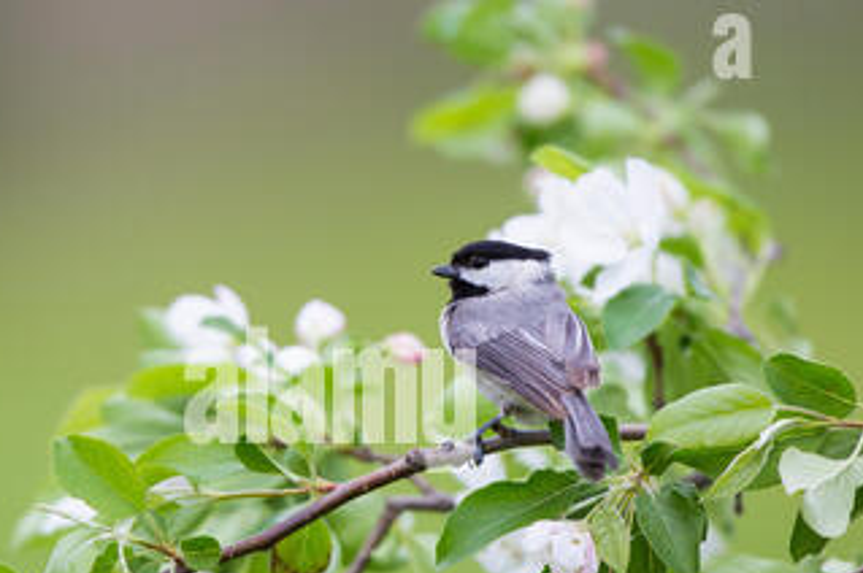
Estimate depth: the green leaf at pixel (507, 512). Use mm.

866

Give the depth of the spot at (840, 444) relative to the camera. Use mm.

858

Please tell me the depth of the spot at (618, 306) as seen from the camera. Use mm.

981

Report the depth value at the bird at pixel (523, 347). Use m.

0.948

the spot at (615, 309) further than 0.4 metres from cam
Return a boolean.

True

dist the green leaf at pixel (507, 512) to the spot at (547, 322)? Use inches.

5.0

